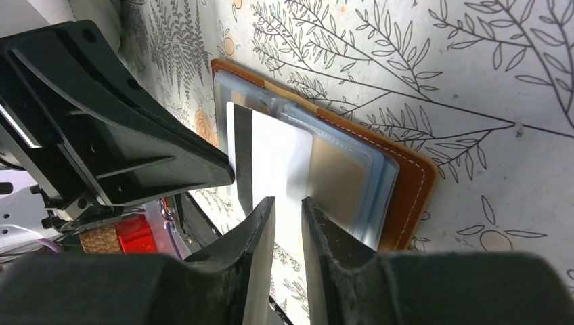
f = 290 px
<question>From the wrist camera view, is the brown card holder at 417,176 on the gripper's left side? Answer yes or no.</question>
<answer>No.</answer>
